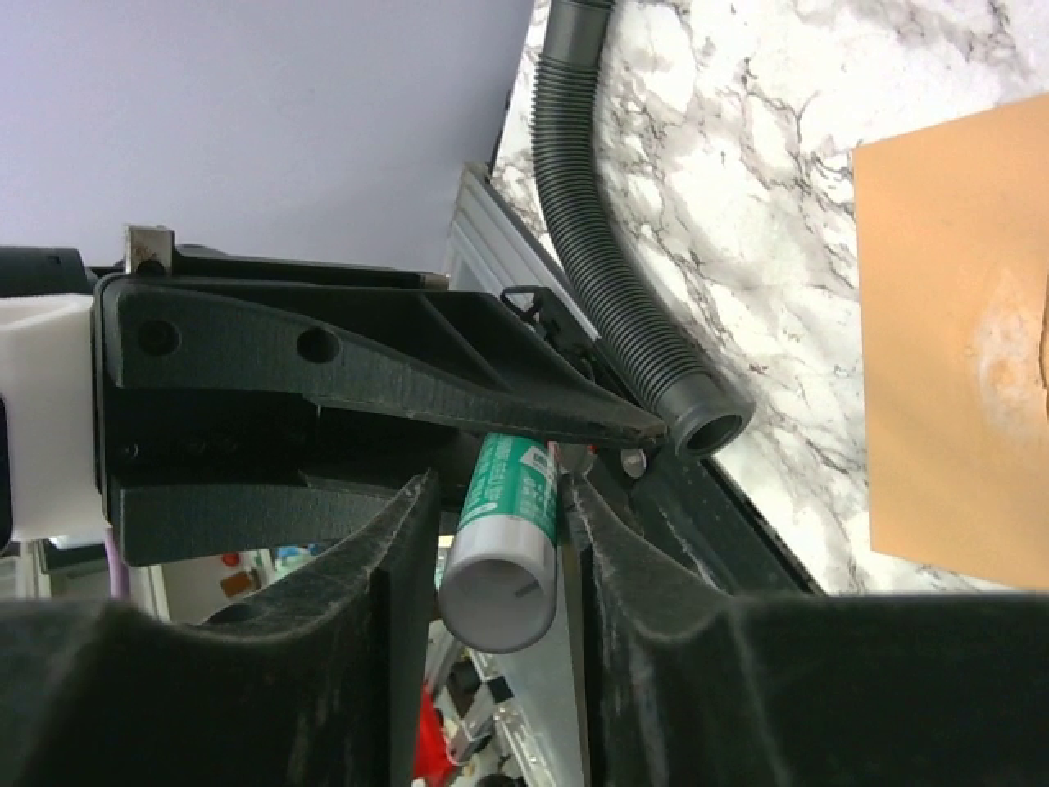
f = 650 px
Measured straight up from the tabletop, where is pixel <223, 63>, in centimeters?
24.2 cm

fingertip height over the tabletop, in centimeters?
26.8 cm

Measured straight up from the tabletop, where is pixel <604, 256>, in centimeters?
2.8 cm

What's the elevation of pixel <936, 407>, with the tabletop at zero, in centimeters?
0.0 cm

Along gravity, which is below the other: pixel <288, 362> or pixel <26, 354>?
Pixel <288, 362>

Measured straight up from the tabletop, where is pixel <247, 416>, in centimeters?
31.5 cm

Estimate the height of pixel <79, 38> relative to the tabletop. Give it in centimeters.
33.9 cm

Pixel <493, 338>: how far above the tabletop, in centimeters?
24.7 cm

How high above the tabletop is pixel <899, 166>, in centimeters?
0.0 cm

